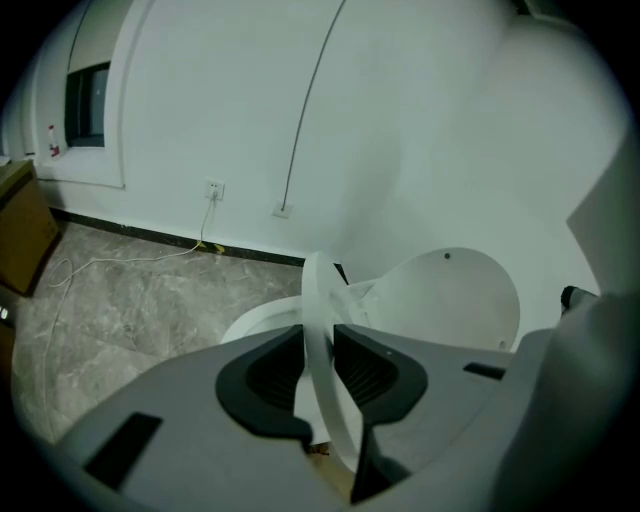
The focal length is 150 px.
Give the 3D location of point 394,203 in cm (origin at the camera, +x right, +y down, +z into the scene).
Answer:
(43.2, -30.1, 80.8)

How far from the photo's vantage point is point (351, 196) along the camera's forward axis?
2.496 ft

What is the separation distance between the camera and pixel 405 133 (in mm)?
543

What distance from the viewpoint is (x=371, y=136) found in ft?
1.781

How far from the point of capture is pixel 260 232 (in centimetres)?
80.4

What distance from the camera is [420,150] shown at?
61.4 centimetres

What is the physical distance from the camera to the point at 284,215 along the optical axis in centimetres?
76.1

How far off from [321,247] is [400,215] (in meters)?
0.526

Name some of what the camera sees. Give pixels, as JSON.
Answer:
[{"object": "plain white wall", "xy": [400, 119]}, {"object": "white oval lid", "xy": [449, 304]}, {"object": "white ceramic toilet bowl", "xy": [256, 325]}]

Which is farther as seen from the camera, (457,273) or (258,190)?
(258,190)

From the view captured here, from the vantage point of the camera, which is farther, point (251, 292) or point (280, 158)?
point (251, 292)

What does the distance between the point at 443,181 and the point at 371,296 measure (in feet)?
2.198

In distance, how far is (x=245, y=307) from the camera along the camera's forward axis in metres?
0.706

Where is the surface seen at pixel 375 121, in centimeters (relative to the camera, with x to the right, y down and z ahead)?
(23.1, -56.5, 49.4)

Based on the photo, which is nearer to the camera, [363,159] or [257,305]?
[363,159]

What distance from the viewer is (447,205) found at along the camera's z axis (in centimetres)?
56.4

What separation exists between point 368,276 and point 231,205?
0.860 m

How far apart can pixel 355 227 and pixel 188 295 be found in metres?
1.004
